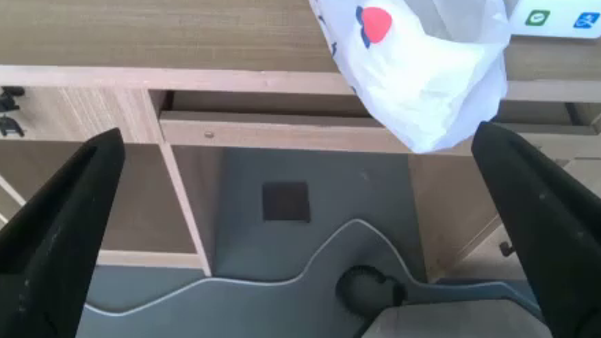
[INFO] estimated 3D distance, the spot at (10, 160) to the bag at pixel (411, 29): 61.7cm
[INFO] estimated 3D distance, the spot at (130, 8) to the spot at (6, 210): 46.9cm
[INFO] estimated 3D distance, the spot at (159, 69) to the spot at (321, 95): 18.5cm
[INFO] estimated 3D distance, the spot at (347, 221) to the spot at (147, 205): 46.9cm
